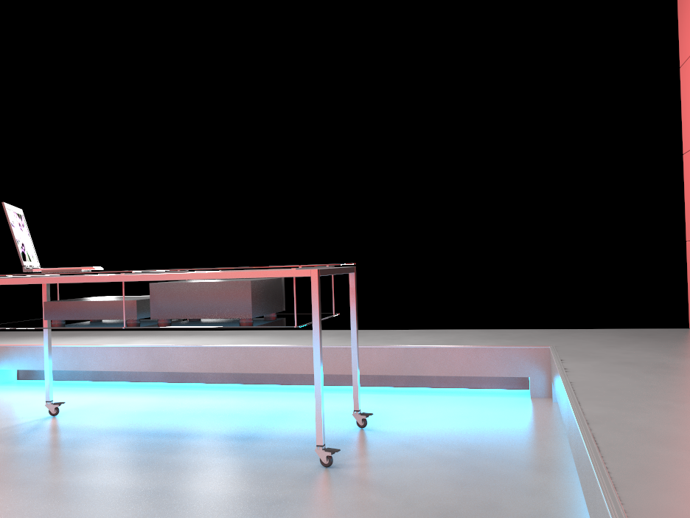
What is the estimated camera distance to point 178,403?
335 cm

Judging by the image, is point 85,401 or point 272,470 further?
point 85,401

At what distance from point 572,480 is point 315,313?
0.97 m

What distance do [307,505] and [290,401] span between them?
4.70ft

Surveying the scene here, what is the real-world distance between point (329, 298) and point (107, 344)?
1408 millimetres

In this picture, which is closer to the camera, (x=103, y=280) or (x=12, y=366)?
(x=103, y=280)

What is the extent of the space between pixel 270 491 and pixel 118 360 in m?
2.12

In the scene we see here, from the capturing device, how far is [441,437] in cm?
256

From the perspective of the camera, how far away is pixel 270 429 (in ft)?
9.03

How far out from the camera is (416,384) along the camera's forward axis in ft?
11.7

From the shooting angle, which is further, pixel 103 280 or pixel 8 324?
pixel 8 324

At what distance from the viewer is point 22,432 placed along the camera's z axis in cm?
284

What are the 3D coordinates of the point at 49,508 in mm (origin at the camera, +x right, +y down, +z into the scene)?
(-868, 733, 1913)

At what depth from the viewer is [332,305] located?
4.32m

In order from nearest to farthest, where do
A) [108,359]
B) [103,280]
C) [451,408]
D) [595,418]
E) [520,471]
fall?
1. [595,418]
2. [520,471]
3. [103,280]
4. [451,408]
5. [108,359]

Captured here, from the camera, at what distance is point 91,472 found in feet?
7.36

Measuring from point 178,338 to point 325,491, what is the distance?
235 centimetres

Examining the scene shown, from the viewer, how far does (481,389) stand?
345 centimetres

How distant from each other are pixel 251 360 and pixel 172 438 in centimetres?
98

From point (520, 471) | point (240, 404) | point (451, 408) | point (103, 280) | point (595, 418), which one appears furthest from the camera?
point (240, 404)

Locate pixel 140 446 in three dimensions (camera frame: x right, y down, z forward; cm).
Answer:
(-80, 73, 255)

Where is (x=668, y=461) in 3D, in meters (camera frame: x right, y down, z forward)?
(0.69, 0.43, 1.40)

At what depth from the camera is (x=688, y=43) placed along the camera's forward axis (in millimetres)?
3577
